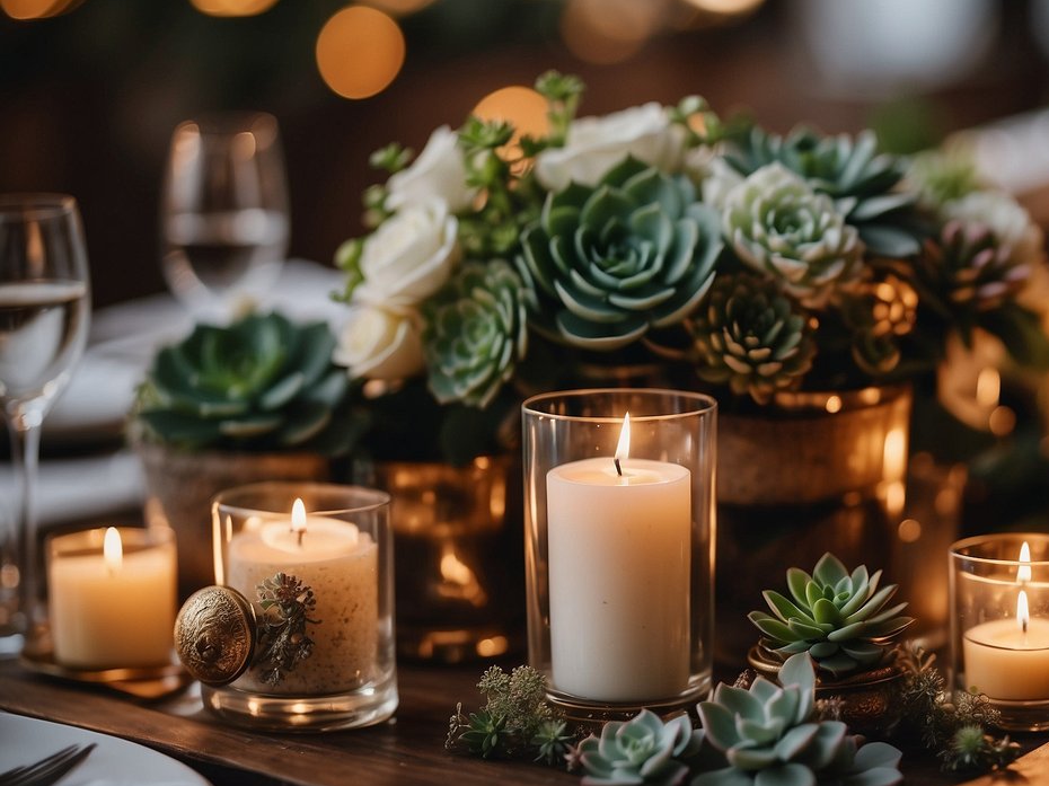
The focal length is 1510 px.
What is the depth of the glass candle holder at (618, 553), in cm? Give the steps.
Opposite edges: (618, 388), (618, 717)
Real size ≈ 19.6 cm
Size in pixels = 717 − 388 = 329 px
Distance = focal length × real size ÷ size in pixels = 1510 × 19.6 ÷ 329 = 90.0 cm
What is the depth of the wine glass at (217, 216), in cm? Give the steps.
Opposite edges: (217, 117), (231, 317)
Real size ≈ 20.2 cm
Size in pixels = √((231 − 217)² + (317 − 117)²) = 200 px
Distance = focal length × real size ÷ size in pixels = 1510 × 20.2 ÷ 200 = 152.5 cm
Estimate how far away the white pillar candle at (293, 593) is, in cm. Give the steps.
Opposite edges: (307, 511), (307, 696)
Real size ≈ 11.3 cm
Size in pixels = 696 − 511 = 185 px
Distance = focal length × real size ÷ size in pixels = 1510 × 11.3 ÷ 185 = 92.2 cm
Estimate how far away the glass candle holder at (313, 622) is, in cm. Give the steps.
Opposite edges: (300, 482), (300, 730)
Real size ≈ 15.1 cm
Size in pixels = 730 − 482 = 248 px
Distance = focal length × real size ÷ size in pixels = 1510 × 15.1 ÷ 248 = 91.9 cm
